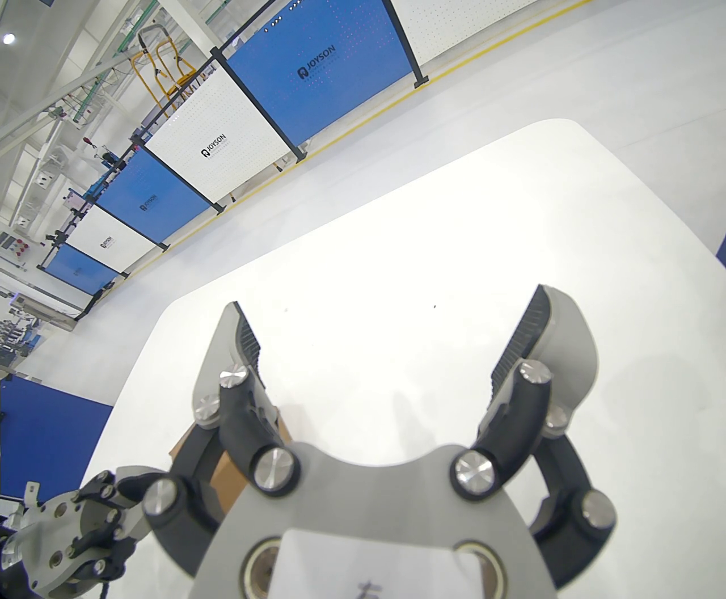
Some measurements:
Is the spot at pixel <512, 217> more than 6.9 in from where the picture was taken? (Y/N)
Y
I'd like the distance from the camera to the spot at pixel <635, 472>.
6.4 in
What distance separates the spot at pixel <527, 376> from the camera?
3.0 in
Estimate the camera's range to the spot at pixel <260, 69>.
96.6 in
